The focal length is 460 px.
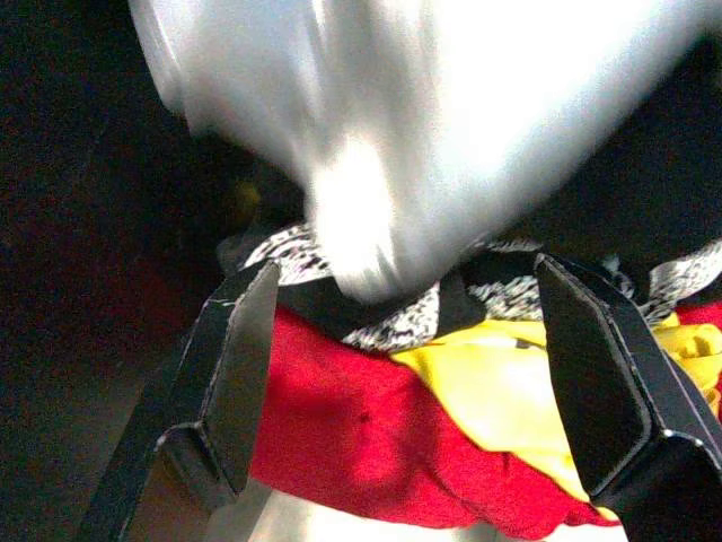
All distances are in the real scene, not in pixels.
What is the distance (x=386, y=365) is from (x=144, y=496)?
164mm

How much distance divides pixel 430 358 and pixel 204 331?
0.15 metres

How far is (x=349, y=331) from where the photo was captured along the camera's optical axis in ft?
0.67

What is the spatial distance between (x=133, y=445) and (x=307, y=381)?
0.16 metres

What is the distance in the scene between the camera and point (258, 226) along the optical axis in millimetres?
203

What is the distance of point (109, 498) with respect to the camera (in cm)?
6.1

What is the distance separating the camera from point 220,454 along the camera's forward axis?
7.1 centimetres

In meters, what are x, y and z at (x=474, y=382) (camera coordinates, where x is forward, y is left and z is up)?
(0.210, -0.052, -0.052)

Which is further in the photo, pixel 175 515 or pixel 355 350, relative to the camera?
pixel 355 350

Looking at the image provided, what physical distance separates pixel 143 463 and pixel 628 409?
7.1 centimetres

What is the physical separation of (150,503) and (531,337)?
0.18 meters

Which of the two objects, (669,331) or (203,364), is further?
(669,331)

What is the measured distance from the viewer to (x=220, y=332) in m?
0.08

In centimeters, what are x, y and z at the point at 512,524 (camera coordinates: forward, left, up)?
(21.0, -7.0, -11.7)

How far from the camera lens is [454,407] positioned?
20.8 centimetres

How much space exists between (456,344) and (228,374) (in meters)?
0.16

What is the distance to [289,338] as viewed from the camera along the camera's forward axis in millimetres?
219

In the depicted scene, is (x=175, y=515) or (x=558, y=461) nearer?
(x=175, y=515)

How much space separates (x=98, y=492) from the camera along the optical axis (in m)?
0.06

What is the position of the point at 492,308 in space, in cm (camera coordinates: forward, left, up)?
(20.4, -5.9, -1.7)

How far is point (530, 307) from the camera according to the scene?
0.20 meters
